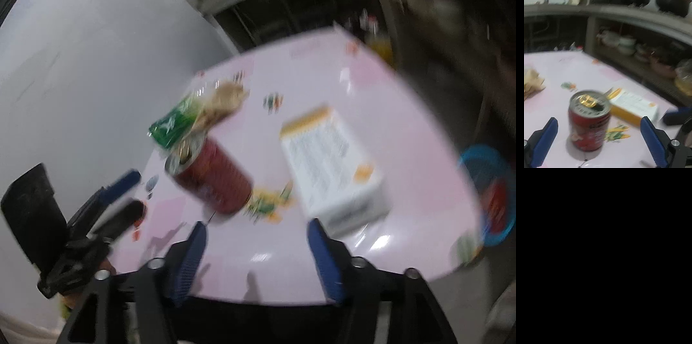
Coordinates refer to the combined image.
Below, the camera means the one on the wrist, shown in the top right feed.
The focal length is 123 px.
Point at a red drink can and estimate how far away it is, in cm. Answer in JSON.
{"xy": [589, 121], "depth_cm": 15.1}
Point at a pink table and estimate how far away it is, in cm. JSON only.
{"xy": [579, 71], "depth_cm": 43.9}
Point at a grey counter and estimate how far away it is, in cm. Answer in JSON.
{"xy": [619, 12], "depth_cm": 75.8}
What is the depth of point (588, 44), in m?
1.231
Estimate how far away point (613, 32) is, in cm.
113.7
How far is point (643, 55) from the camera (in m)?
0.918
